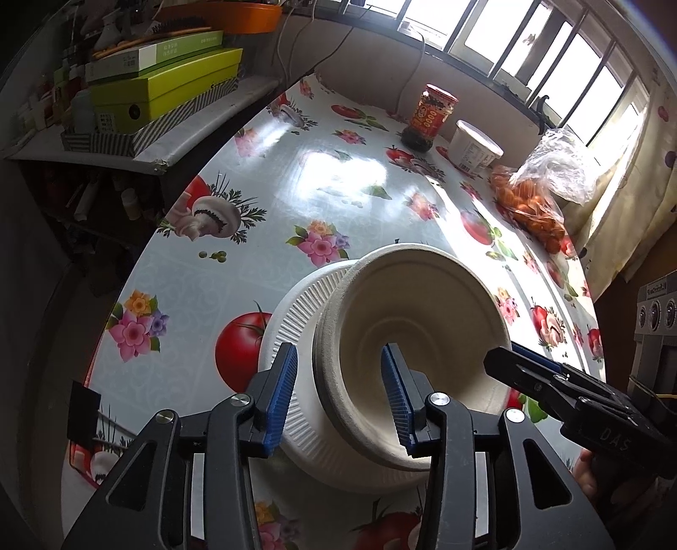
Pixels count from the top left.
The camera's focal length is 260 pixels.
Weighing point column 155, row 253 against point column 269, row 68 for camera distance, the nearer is point column 155, row 253.
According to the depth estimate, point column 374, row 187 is 32.6cm from the camera.
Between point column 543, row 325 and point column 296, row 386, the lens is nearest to point column 296, row 386.
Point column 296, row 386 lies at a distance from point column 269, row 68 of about 73.1cm.
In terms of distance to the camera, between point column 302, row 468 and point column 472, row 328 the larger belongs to point column 472, row 328.
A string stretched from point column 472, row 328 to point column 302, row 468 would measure 14.8cm.
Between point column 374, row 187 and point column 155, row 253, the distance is 27.0cm.
